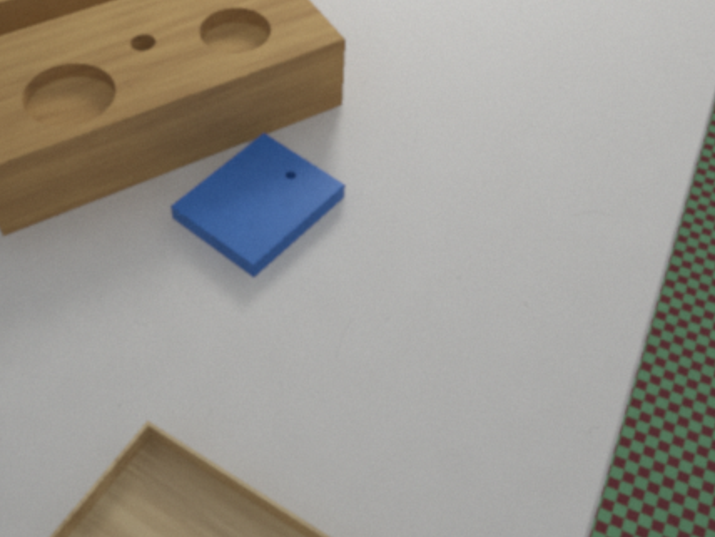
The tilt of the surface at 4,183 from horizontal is 90°.
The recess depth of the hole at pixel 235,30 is 1.1 cm.
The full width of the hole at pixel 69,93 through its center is 5.1 cm.
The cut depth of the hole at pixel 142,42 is 1.1 cm.
